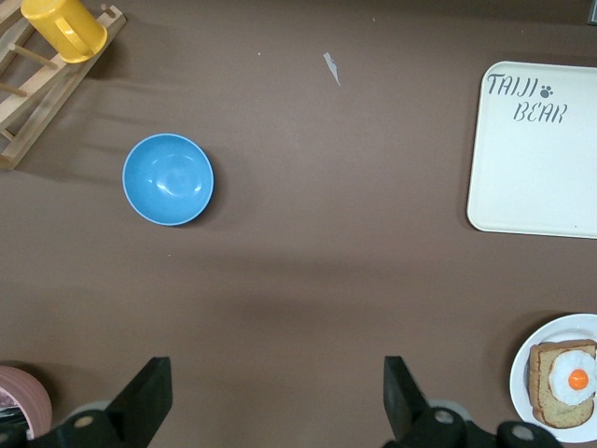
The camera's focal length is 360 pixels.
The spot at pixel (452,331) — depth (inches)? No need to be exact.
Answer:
~24 in
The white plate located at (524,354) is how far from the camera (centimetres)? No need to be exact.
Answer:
~58 cm
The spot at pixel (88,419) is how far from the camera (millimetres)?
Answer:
~104 mm
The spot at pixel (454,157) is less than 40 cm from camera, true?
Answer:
No
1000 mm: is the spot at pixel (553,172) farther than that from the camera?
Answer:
No
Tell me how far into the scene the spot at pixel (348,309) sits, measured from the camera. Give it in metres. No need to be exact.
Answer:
~0.60 m
